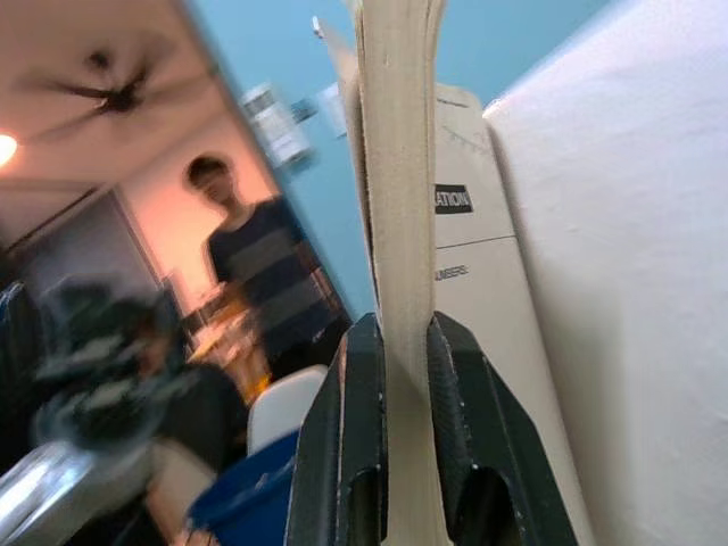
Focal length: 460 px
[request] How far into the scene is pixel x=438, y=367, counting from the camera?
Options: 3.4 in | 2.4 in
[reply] 3.4 in
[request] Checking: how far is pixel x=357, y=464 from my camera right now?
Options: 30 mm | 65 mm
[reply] 65 mm
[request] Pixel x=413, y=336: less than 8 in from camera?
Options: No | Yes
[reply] Yes
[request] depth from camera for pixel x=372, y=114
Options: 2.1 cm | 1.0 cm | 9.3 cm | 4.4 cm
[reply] 9.3 cm
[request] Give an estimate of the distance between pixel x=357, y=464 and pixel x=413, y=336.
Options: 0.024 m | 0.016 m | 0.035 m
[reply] 0.035 m
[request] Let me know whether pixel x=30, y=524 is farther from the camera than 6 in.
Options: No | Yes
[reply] Yes
